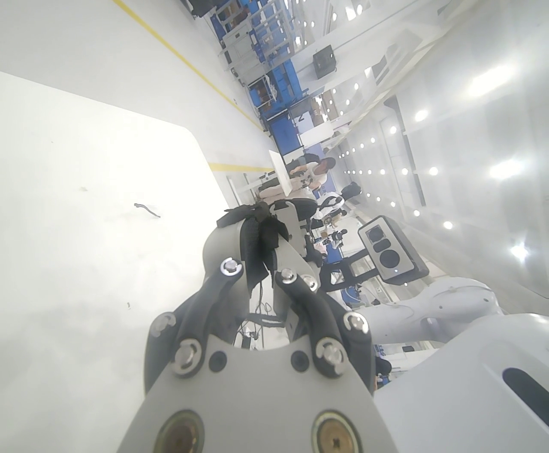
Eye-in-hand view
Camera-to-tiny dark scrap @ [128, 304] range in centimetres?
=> 32 centimeters
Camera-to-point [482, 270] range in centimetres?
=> 564 centimeters
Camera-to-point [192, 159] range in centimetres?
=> 65 centimeters
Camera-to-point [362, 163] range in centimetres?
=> 786 centimeters
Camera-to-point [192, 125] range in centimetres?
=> 214 centimeters
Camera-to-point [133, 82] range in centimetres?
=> 152 centimeters
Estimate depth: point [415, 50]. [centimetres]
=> 532 centimeters
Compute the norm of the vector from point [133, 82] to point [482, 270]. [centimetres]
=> 890 centimeters
